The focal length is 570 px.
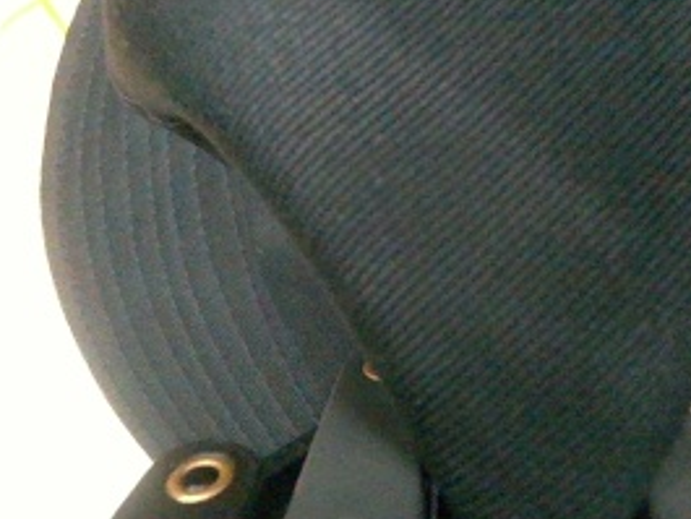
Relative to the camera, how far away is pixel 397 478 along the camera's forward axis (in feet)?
0.210

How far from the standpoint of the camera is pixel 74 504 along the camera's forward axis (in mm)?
311

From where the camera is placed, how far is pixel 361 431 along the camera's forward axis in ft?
0.238

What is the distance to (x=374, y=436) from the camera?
0.072 meters

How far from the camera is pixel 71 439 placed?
0.319m

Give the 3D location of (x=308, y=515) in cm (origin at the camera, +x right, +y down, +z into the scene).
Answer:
(-0.4, 2.6, 5.9)

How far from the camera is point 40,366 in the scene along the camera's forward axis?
0.329m

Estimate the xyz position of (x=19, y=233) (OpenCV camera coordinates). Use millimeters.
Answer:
(-186, -15, 347)

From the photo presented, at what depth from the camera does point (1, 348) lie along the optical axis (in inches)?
13.01

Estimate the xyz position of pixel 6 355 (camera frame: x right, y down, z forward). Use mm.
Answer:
(-183, 52, 329)

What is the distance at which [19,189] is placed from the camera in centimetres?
35.6

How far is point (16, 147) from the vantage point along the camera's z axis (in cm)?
36.5
